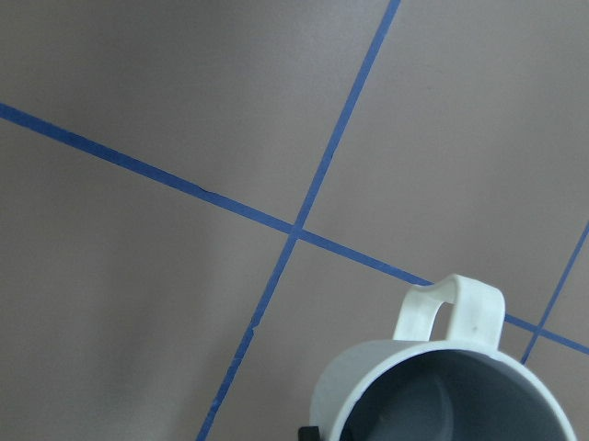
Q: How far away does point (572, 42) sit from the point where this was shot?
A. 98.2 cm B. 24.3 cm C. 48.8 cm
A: C
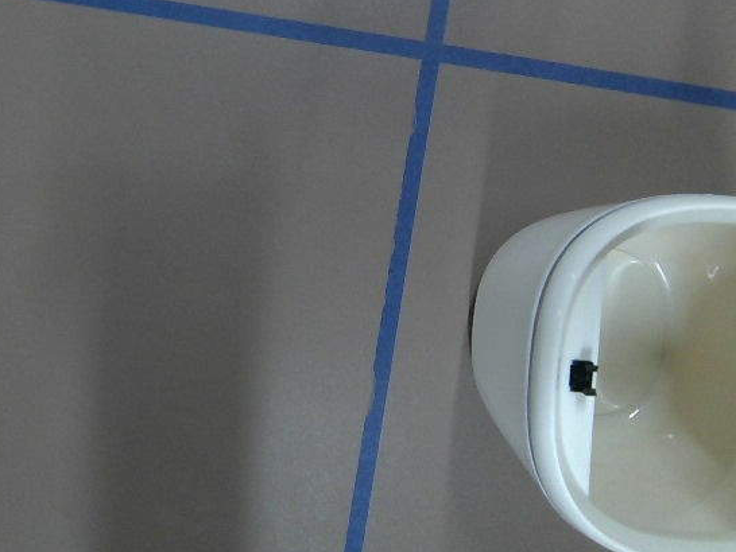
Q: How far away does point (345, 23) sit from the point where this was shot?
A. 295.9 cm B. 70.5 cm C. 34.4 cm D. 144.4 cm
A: C
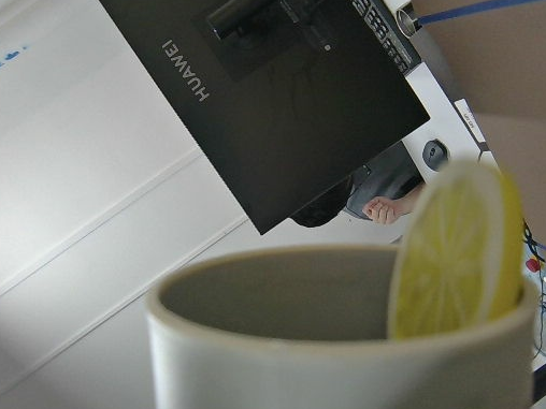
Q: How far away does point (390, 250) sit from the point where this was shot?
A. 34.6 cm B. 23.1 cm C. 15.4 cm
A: C
